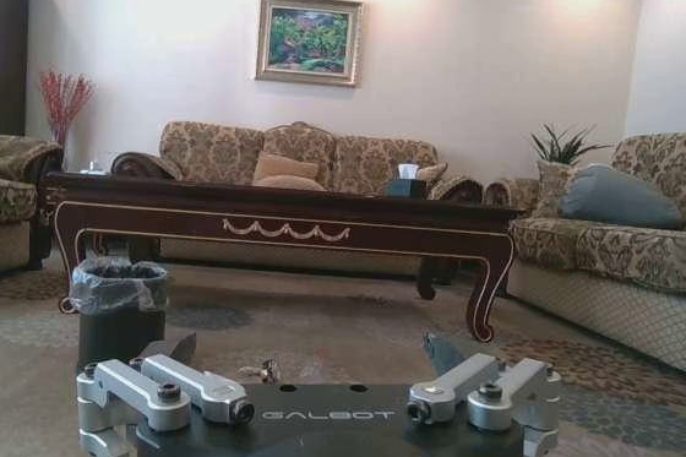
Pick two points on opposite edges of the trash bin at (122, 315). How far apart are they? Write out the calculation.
Physical size ≈ 20.7 cm
Endpoints: (80, 315), (164, 315)
Apparent size = 164 − 80 = 84 px
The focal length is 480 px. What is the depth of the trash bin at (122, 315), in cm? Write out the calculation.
Depth = focal length × physical size ÷ apparent size = 480 × 20.7 ÷ 84 = 118.3 cm
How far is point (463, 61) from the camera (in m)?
3.813
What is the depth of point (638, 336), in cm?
166.9
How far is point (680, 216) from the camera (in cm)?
211.0
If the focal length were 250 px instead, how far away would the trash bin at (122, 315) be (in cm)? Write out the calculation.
Depth = focal length × physical size ÷ apparent size = 250 × 20.7 ÷ 84 = 61.6 cm
